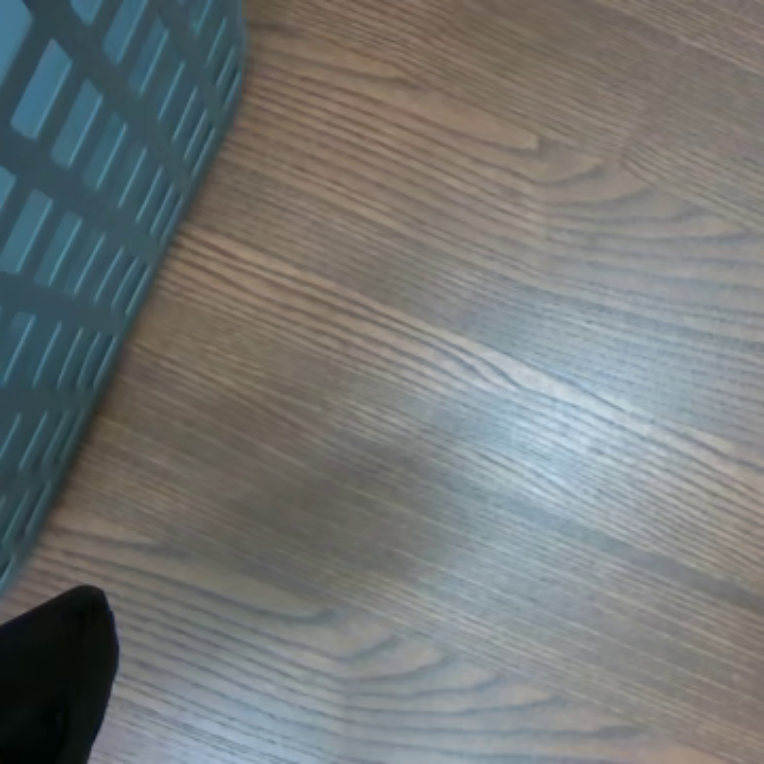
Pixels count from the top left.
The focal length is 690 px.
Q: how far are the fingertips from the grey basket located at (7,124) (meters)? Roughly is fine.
Distance is 0.18 meters.
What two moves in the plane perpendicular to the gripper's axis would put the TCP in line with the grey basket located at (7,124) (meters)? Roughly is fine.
It's 0.12 meters to the left and 0.05 meters up in the gripper's frame.
